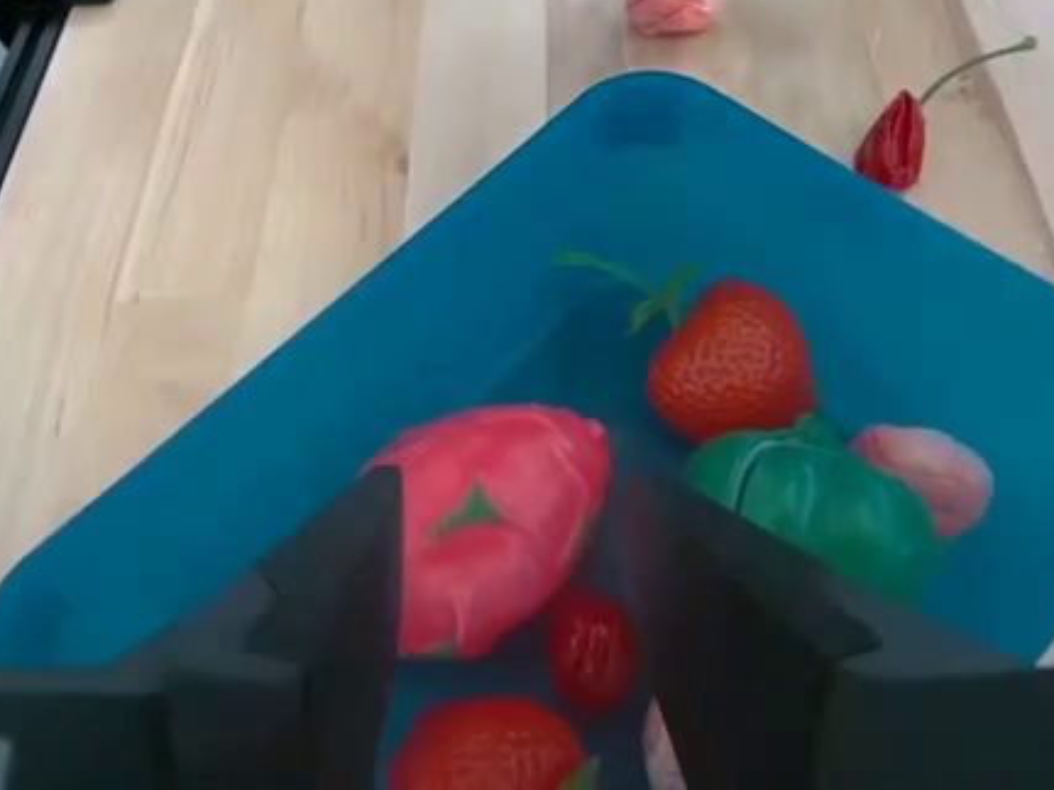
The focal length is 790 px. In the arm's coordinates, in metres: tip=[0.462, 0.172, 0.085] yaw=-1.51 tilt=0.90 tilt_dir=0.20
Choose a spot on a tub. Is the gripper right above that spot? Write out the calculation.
Tub: pixel (1040, 375)
Going straight down, the gripper lands at: (551, 584)
Gap right in the picture ≈ 0.097 m
Gap up in the picture ≈ 0.034 m
Picture right, in the arm's axes = (cos(yaw), sin(yaw)) = (cos(-1.51), sin(-1.51)) = (0.061, -0.998)
Picture up, in the arm's axes = (-sin(yaw), cos(yaw)) = (0.998, 0.061)
Move = gap right × picture right + gap up × picture up = 0.097 × (0.061, -0.998) + 0.034 × (0.998, 0.061) = (0.040, -0.095) m
Target = tip + move = (0.462, 0.172) + (0.040, -0.095) = (0.502, 0.077) m
Distance to move = √(0.040² + (-0.095)²) = 0.103 m
Lined up (within 0.02 m)? 0.103 ≥ 0.02, so no
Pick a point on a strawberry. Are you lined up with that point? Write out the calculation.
Strawberry: pixel (729, 360)
Going straight down, the gripper lands at: (551, 584)
Gap right in the picture ≈ 0.043 m
Gap up in the picture ≈ 0.049 m
Picture right, in the arm's axes = (cos(yaw), sin(yaw)) = (cos(-1.51), sin(-1.51)) = (0.061, -0.998)
Picture up, in the arm's axes = (-sin(yaw), cos(yaw)) = (0.998, 0.061)
Move = gap right × picture right + gap up × picture up = 0.043 × (0.061, -0.998) + 0.049 × (0.998, 0.061) = (0.052, -0.040) m
Target = tip + move = (0.462, 0.172) + (0.052, -0.040) = (0.514, 0.132) m
Distance to move = √(0.052² + (-0.040)²) = 0.066 m
Lined up (within 0.02 m)? 0.066 ≥ 0.02, so no
